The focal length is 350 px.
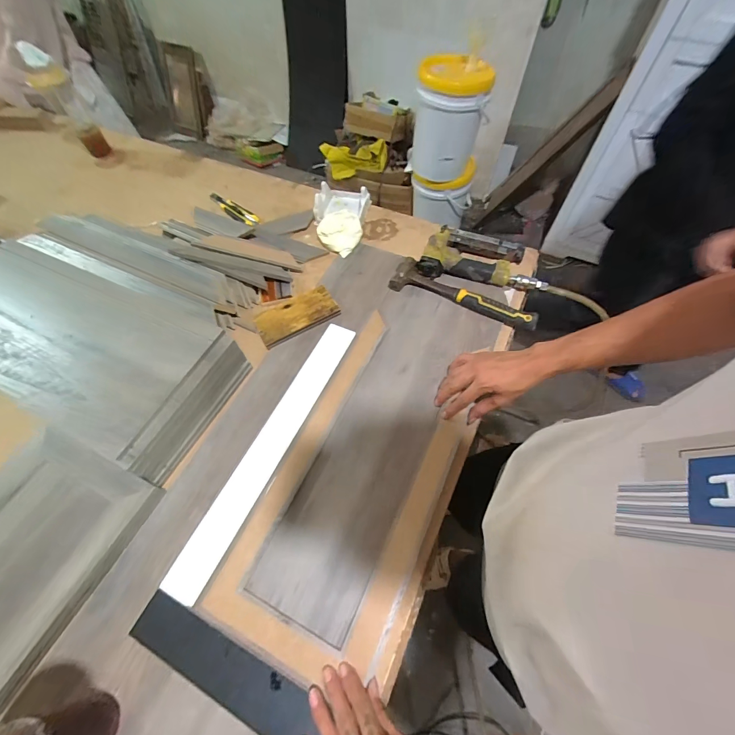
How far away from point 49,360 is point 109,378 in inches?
4.63

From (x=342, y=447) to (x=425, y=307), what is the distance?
314 mm

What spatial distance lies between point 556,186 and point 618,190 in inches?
17.87

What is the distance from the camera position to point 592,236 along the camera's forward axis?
171.6cm

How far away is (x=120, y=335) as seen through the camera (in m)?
0.562

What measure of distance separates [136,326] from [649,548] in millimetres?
678

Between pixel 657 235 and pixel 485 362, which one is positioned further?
pixel 657 235

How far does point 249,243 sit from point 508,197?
1666 millimetres

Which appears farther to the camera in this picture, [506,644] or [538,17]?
[538,17]

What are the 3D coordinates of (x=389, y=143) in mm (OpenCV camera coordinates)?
(119, -1193, 1851)

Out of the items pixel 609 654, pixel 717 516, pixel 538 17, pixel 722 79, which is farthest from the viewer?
pixel 538 17

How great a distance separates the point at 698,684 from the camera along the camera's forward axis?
17.2 cm

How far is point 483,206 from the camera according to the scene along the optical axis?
2.087 metres

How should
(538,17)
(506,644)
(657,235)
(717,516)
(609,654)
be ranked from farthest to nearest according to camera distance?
(538,17) > (657,235) > (506,644) > (609,654) > (717,516)

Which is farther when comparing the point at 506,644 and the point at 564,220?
the point at 564,220

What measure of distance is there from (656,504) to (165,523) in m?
0.566

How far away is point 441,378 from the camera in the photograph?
591 millimetres

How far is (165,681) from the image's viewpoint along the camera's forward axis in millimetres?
416

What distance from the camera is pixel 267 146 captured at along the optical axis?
2.179 metres

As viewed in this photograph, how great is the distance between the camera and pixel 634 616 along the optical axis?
0.667ft

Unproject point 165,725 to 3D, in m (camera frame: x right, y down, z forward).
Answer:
(-0.231, 0.408, 0.396)

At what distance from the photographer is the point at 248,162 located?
237.7 cm

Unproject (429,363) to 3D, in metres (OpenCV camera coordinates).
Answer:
(0.108, -0.006, 0.605)
